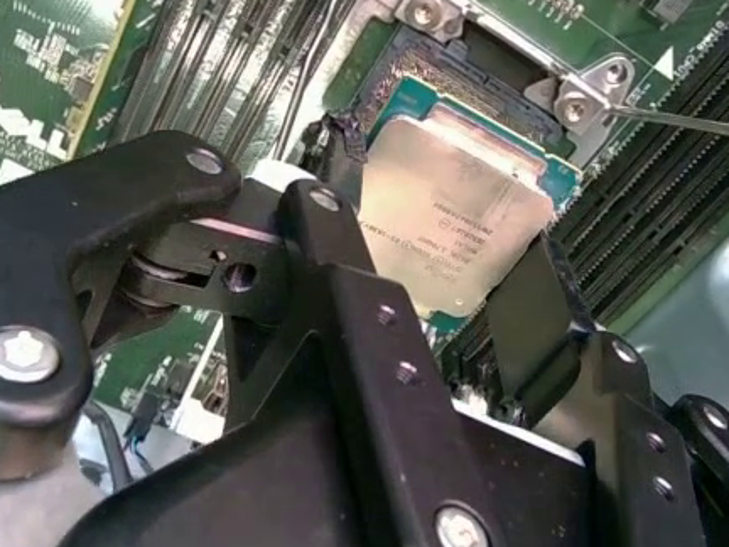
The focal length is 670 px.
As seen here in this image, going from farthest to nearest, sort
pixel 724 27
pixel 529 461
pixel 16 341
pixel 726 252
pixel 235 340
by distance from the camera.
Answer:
pixel 726 252, pixel 724 27, pixel 235 340, pixel 529 461, pixel 16 341

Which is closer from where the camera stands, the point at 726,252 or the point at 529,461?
the point at 529,461

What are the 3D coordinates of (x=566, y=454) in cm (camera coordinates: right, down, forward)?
(2.9, 2.6, 9.6)

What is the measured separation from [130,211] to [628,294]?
0.163m

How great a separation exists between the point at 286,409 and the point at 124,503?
0.075ft

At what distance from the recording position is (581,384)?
0.117 metres

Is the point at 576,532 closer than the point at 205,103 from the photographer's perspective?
Yes

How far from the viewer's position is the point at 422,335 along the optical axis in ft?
0.292

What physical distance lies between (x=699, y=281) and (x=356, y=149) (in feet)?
0.406

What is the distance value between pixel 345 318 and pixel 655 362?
15.1cm

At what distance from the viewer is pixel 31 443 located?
0.202 feet

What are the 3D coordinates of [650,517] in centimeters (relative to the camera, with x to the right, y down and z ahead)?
(3.5, 3.0, 8.0)

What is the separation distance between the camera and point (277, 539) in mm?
63

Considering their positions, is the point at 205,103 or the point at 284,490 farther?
the point at 205,103

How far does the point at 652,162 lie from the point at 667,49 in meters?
0.031

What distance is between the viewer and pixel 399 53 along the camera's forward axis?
0.544 feet

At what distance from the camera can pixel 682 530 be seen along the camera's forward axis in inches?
3.18

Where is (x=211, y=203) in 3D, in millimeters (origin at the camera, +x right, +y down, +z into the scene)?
(-24, -11, 105)

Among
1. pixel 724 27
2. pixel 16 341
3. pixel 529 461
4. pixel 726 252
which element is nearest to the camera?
pixel 16 341

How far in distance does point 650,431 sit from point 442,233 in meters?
0.067

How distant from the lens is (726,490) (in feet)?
0.340

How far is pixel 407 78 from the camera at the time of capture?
0.448 feet

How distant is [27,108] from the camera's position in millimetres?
182
